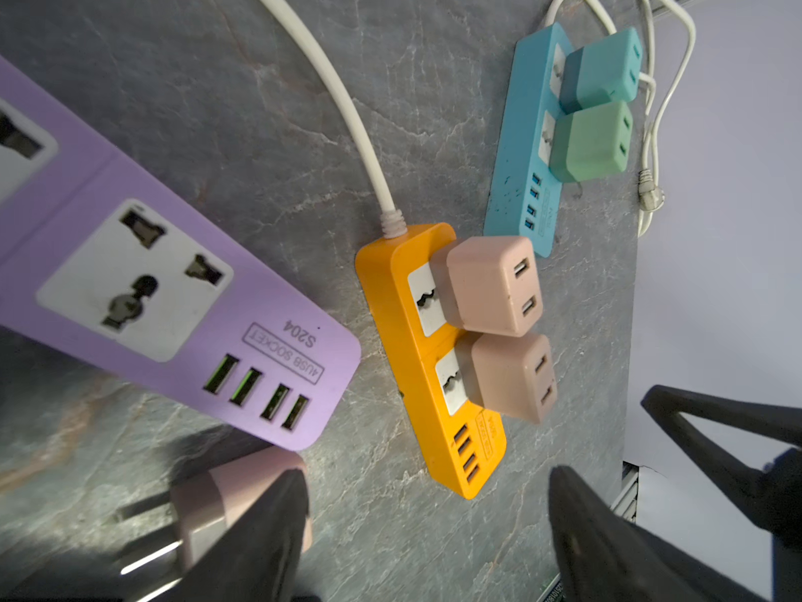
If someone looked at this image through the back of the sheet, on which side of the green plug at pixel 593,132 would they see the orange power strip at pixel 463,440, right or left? right
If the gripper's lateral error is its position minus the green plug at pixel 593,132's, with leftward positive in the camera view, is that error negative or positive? positive
